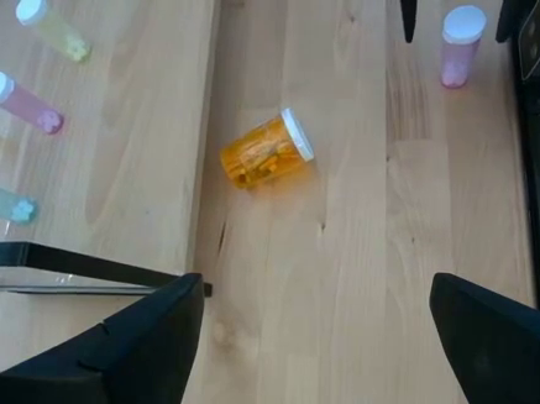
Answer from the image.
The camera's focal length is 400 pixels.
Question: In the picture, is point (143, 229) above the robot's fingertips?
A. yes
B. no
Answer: A. yes

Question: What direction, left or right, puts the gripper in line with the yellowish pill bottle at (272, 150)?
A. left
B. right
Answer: A. left

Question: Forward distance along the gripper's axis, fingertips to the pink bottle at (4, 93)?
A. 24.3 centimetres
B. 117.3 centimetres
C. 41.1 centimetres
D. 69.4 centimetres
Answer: A. 24.3 centimetres

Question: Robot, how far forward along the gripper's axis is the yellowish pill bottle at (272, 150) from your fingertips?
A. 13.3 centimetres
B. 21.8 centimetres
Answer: B. 21.8 centimetres

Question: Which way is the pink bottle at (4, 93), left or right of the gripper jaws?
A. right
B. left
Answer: B. left

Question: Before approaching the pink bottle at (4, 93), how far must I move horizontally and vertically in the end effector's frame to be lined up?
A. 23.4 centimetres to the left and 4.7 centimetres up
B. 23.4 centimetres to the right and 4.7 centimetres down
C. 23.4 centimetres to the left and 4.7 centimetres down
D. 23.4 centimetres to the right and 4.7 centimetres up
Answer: A. 23.4 centimetres to the left and 4.7 centimetres up

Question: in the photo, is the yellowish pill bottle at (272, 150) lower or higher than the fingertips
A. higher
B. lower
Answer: A. higher

